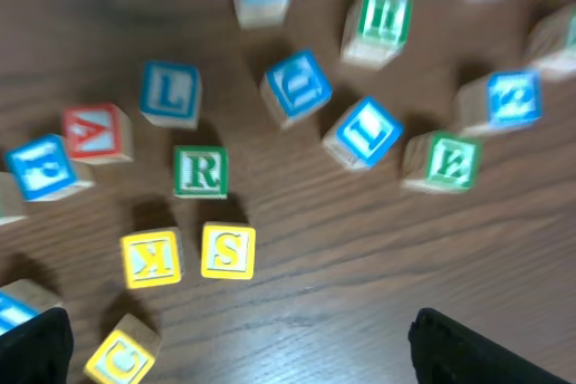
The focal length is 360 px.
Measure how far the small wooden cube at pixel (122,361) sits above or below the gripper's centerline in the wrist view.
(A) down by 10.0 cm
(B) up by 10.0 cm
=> (A)
